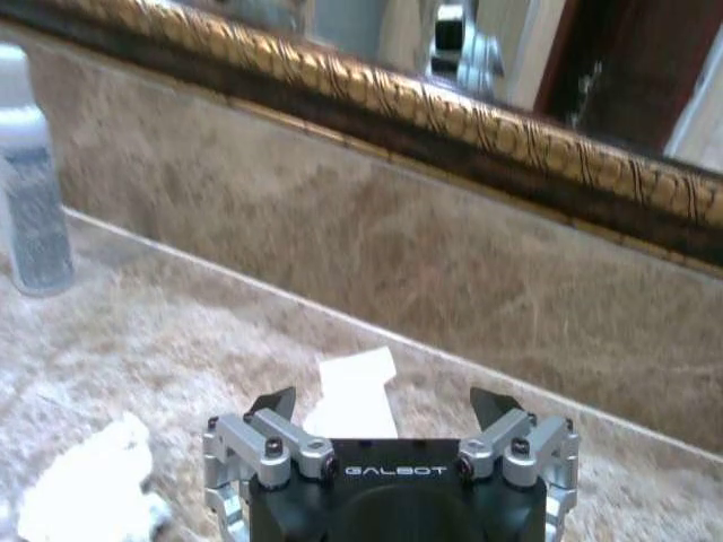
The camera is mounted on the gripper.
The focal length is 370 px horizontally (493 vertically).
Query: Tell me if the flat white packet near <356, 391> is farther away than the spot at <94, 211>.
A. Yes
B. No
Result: B
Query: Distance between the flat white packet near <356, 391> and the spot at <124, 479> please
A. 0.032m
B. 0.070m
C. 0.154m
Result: C
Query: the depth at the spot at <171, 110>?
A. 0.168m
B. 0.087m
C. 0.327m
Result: C
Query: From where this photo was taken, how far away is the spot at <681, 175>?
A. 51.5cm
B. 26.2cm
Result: B
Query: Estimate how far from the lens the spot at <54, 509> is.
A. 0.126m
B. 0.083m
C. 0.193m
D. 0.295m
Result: C
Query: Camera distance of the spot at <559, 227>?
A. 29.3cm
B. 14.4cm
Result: A
